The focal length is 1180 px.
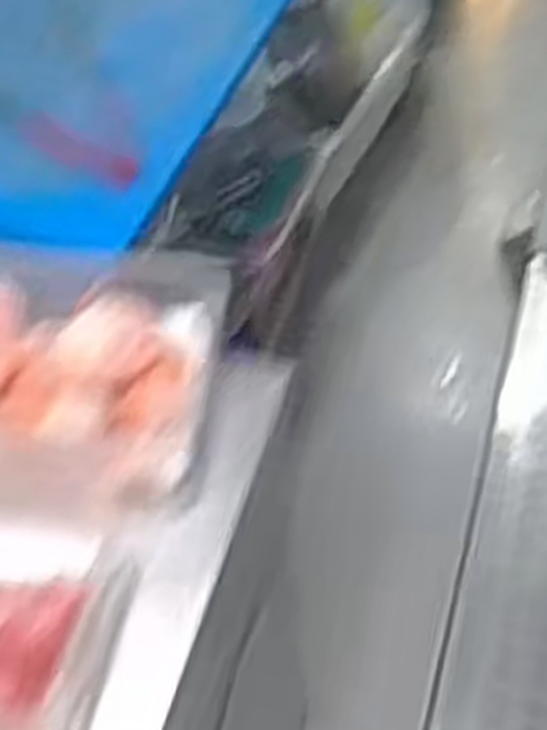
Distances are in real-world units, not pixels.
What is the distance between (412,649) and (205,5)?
3.023 feet

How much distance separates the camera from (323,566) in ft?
5.648

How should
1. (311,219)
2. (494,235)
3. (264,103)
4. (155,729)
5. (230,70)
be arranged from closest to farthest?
(155,729) → (230,70) → (264,103) → (311,219) → (494,235)

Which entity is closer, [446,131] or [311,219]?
[311,219]

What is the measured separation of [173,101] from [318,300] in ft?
2.826

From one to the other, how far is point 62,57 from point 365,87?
78.4 cm

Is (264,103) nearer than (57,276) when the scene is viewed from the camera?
No

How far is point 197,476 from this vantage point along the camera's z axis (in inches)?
34.17

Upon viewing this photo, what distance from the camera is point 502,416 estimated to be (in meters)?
1.857

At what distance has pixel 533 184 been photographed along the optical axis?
2175mm

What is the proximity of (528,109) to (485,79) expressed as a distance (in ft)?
0.444

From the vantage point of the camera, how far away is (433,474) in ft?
5.891

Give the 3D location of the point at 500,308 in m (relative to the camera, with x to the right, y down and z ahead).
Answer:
(0.389, -0.096, 2.006)

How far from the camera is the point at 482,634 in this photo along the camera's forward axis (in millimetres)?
1645

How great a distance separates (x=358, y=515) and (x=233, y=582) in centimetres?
40.6

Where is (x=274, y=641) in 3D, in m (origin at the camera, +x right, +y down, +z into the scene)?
(0.003, 0.309, 1.390)

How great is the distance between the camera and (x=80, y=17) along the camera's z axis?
1145mm

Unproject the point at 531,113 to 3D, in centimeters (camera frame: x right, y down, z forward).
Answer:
(51.1, -49.7, 227.8)

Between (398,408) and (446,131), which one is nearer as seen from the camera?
(398,408)

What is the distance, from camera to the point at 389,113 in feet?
6.091

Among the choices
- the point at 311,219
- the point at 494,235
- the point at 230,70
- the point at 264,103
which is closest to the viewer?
the point at 230,70

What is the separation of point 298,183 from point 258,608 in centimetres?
54.9

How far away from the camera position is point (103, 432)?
2.721 ft
